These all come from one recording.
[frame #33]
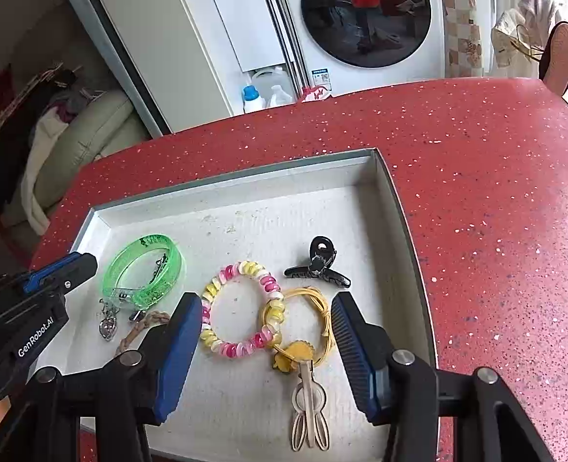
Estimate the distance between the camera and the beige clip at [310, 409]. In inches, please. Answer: 5.8 inches
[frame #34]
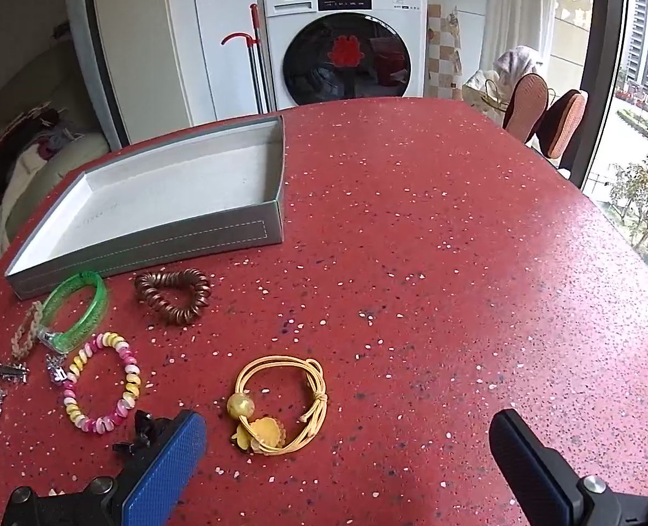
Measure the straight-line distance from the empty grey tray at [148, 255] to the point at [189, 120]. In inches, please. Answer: 38.7 inches
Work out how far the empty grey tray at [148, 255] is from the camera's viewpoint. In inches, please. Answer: 9.2 inches
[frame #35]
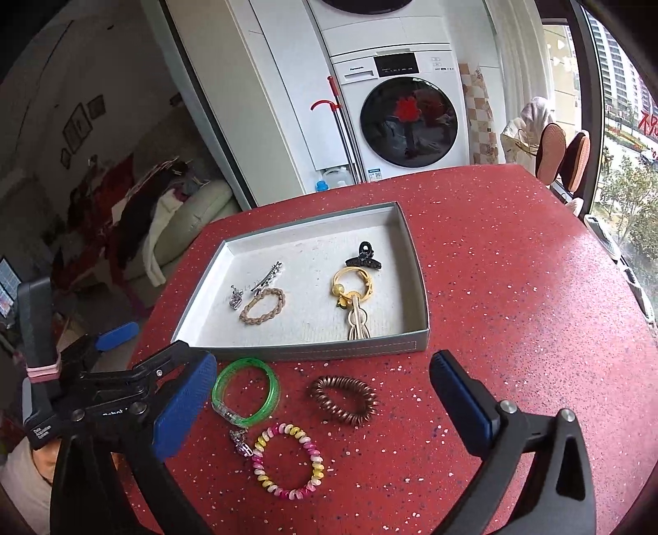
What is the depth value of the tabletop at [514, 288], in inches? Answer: 8.6 inches
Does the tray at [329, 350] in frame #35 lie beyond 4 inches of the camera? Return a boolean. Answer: true
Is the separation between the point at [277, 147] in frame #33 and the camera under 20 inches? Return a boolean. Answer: true
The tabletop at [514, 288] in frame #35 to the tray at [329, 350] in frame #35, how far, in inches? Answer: 8.2 inches
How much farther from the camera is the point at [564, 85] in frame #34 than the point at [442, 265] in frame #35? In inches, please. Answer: 20.7 inches
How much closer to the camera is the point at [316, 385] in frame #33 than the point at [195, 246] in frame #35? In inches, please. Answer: 14.6 inches
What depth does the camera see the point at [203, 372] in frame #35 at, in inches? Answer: 3.6 inches
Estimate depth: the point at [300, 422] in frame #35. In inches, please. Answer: 7.9 inches
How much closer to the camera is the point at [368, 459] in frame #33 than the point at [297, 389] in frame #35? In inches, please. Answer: 3.9 inches
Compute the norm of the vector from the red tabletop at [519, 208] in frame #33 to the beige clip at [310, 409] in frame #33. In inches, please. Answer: 8.5 inches
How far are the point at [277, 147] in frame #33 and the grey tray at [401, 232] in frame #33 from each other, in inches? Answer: 7.1 inches
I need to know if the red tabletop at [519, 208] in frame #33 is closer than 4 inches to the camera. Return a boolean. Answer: false
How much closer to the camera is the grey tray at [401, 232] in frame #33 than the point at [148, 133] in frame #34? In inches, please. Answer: 33.5 inches
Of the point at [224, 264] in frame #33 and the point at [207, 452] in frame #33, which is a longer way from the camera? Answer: the point at [224, 264] in frame #33
